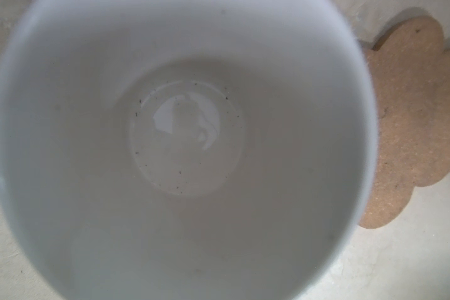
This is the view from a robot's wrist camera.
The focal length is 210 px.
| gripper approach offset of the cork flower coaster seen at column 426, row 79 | 78 mm. |
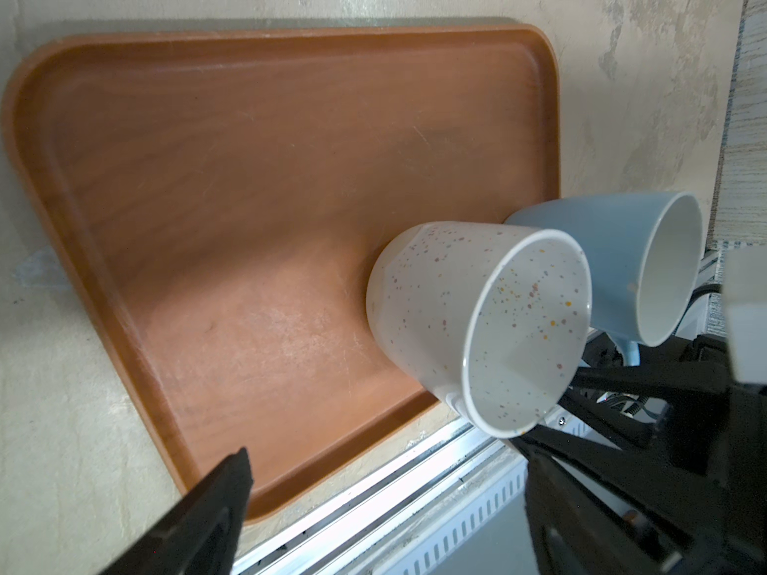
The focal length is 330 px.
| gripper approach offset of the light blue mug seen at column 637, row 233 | 103 mm. |
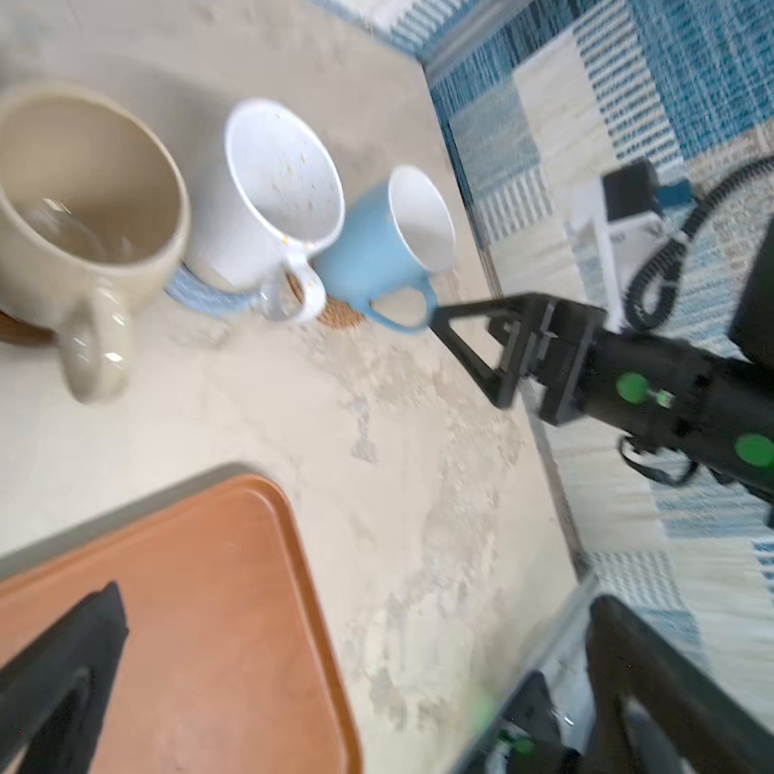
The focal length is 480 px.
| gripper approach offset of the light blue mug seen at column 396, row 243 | 282 mm. |
